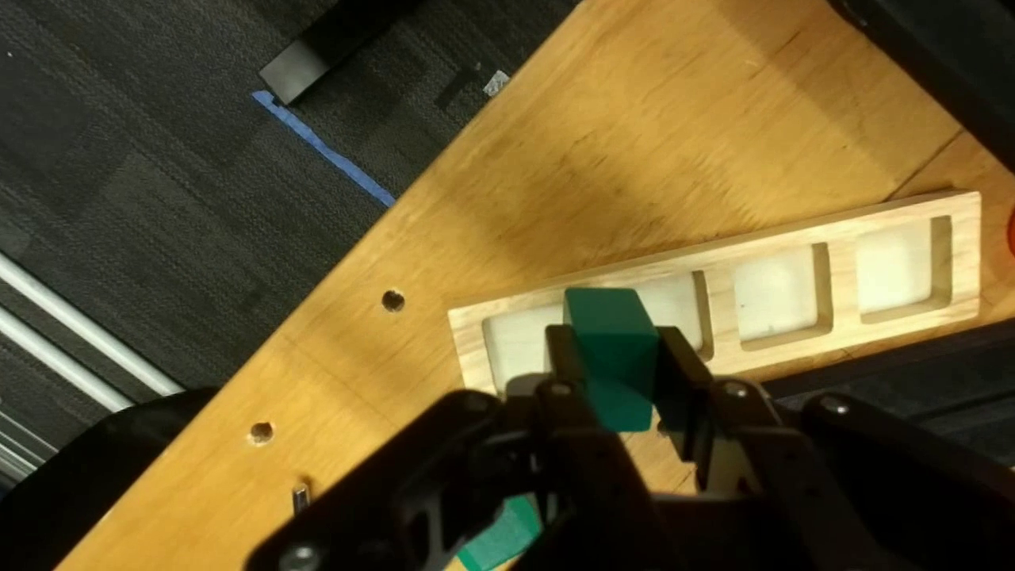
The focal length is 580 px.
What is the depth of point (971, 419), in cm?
25.0
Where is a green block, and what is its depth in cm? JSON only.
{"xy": [604, 312], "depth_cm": 17.7}
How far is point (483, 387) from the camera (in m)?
0.23
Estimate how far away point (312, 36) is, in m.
0.97
